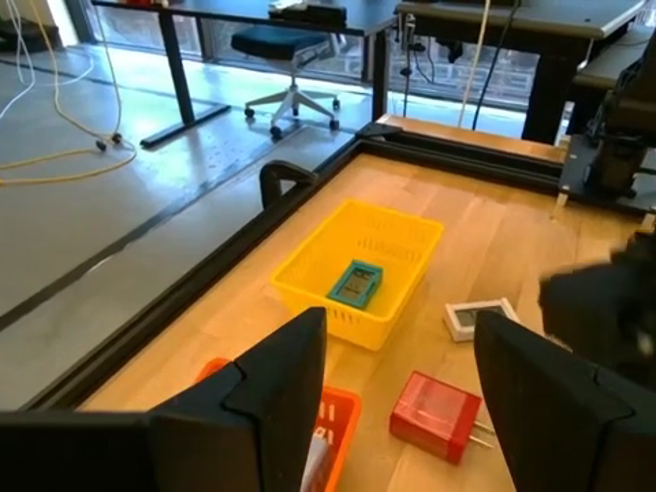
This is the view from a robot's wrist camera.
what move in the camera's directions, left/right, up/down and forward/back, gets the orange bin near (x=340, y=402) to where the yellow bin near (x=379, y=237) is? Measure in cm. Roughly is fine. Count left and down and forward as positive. -3, -12, +20
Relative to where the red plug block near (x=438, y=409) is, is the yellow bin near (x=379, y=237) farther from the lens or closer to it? farther
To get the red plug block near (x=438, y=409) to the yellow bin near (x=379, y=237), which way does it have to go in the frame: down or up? up
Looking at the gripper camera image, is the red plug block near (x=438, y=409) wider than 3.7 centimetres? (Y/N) Y
